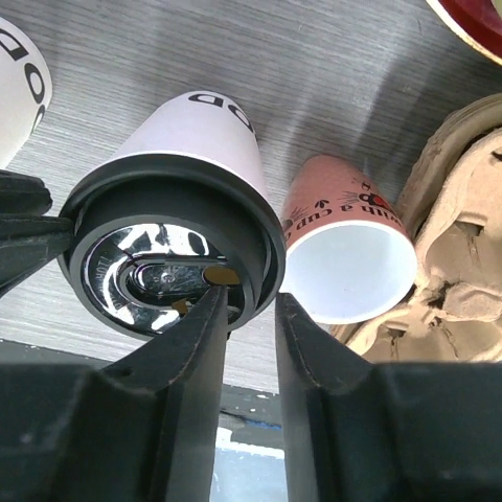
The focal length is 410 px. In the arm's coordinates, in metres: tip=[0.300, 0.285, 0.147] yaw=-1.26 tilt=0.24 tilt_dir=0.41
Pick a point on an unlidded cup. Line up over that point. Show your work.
Unlidded cup: pixel (351, 267)
Where the gripper would land: (249, 299)
Gap right in the picture ≈ 0.055 m
Gap up in the picture ≈ -0.043 m (measured in the arm's xy plane; from this camera angle, the point appears above the landing spot)
Picture right, in the arm's axes = (cos(yaw), sin(yaw)) = (cos(-1.26), sin(-1.26)) = (0.306, -0.952)
Picture up, in the arm's axes = (-sin(yaw), cos(yaw)) = (0.952, 0.306)
Move = gap right · picture right + gap up · picture up = 0.055 · (0.306, -0.952) + (-0.043) · (0.952, 0.306) = (-0.024, -0.066) m
Goal = tip + move = (0.300, 0.285) + (-0.024, -0.066) = (0.276, 0.219) m
Distance to move = √((-0.024)² + (-0.066)²) = 0.070 m
Lined up before the move (within 0.02 m)? 0.070 ≥ 0.02, so no
